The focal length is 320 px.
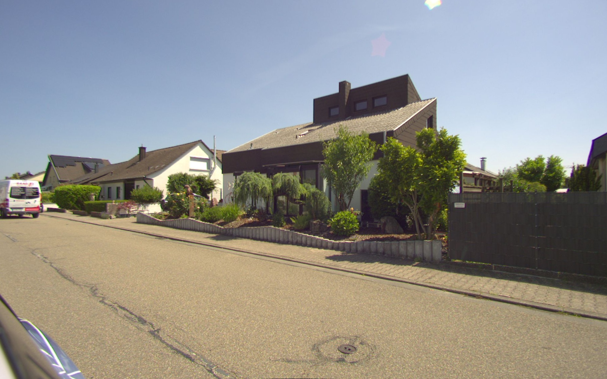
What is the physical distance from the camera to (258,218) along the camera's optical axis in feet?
41.0

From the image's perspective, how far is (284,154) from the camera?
55.6 ft

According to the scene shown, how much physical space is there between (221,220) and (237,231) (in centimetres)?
294

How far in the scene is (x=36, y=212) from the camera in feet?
70.1

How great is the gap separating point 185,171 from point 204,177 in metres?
5.09

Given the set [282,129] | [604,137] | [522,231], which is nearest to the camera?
[522,231]

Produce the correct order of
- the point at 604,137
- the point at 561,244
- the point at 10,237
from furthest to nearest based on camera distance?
the point at 10,237 > the point at 604,137 > the point at 561,244

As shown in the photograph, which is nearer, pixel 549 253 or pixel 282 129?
pixel 549 253

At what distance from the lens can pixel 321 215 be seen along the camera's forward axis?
11316 mm

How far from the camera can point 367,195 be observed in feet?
40.6

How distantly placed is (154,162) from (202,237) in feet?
80.0

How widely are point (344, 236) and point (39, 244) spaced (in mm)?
9389

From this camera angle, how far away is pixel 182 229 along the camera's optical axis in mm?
14417

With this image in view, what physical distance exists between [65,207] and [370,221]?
3226cm

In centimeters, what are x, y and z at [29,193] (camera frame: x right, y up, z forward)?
(-1801, -30, 2112)

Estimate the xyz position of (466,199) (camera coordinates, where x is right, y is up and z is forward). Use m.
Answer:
(3.54, -0.22, 6.65)

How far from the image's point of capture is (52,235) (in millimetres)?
12526

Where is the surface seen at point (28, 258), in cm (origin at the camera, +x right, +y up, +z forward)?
(-643, -161, 751)

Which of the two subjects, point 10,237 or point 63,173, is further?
point 63,173

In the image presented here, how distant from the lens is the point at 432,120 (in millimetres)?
16454

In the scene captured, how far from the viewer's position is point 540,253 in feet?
19.0

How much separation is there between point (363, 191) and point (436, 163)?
4986 millimetres

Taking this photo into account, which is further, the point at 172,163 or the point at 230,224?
the point at 172,163
